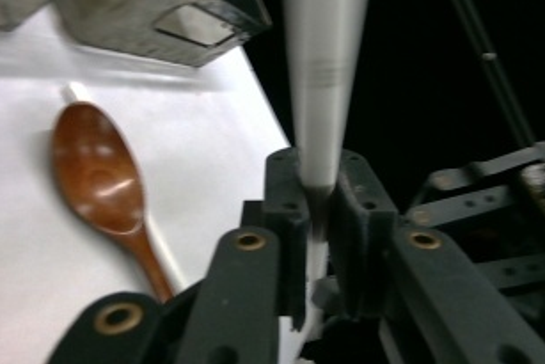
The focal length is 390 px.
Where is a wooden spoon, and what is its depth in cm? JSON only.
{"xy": [98, 178], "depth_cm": 17.6}
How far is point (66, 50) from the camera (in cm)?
21.3
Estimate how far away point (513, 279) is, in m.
0.135
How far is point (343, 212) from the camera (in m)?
0.083
